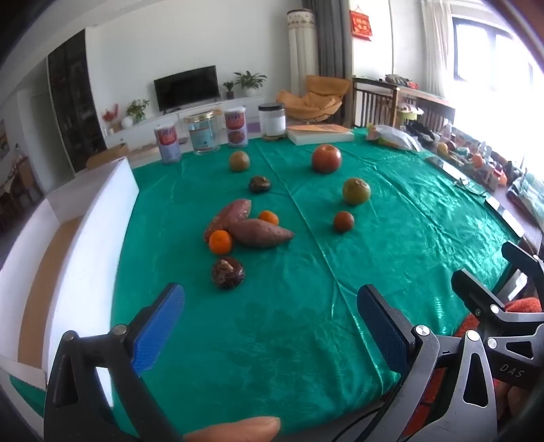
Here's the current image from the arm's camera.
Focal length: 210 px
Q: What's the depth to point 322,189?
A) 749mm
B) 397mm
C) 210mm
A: B
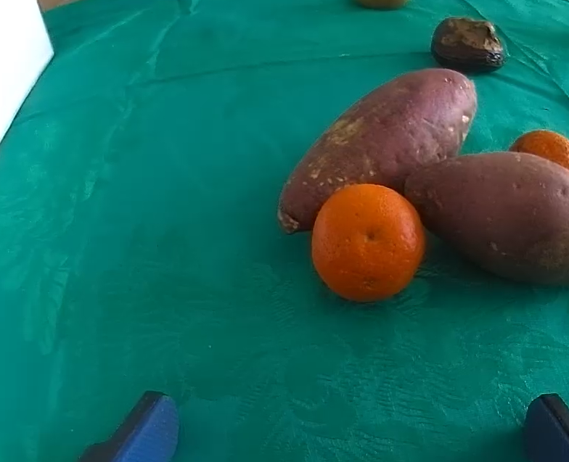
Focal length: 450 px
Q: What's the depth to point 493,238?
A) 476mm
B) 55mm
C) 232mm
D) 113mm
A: D
